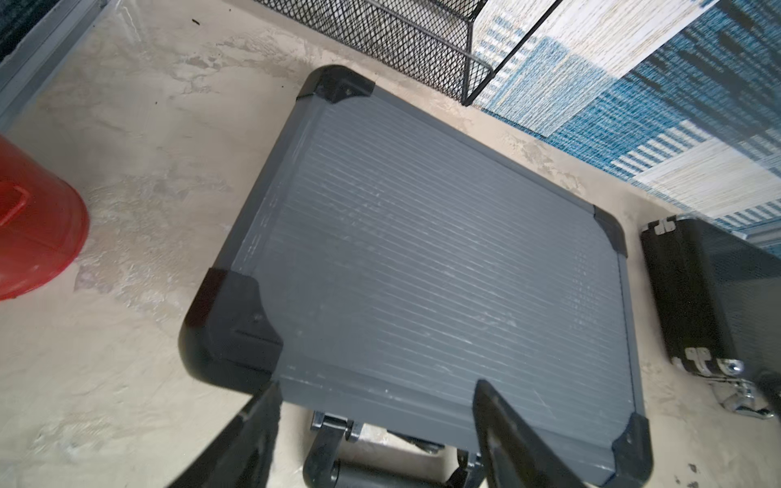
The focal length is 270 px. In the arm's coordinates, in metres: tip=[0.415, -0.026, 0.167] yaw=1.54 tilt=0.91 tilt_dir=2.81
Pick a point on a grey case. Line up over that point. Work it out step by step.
Grey case: at (422, 275)
Spot straight below the gripper: (344, 381)
Error right in the picture ≈ 0.047 m
Error up in the picture ≈ 0.054 m
Picture right, in the arm's axes = (cos(yaw), sin(yaw)) = (cos(1.54), sin(1.54)) = (0.031, 1.000)
Picture up, in the arm's axes = (-sin(yaw), cos(yaw)) = (-1.000, 0.031)
Move = error right × picture right + error up × picture up = 0.047 × (0.031, 1.000) + 0.054 × (-1.000, 0.031) = (-0.053, 0.049) m
New position = tip + move = (0.415, -0.026) + (-0.053, 0.049) = (0.362, 0.023) m
Length of the move = √((-0.053)² + 0.049²) = 0.072 m
Lined up before moving (within 0.02 m)? 0.072 ≥ 0.02, so no
